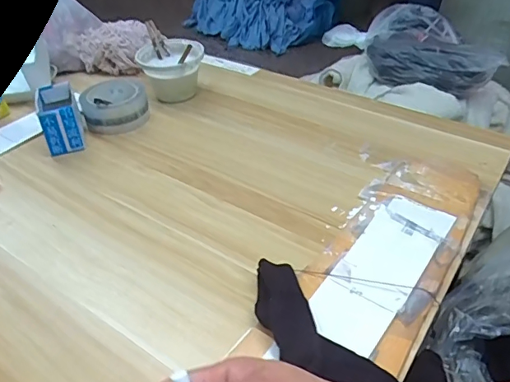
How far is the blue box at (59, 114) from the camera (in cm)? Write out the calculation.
Endpoints: (49, 85), (72, 152)
Actual size ~ 10.4 cm
Size in pixels = sqrt((72 - 49)**2 + (152 - 85)**2) = 71 px
Focal length ~ 470 px
Depth = focal length * actual size / size in pixels = 470 * 10.4 / 71 = 68.8 cm
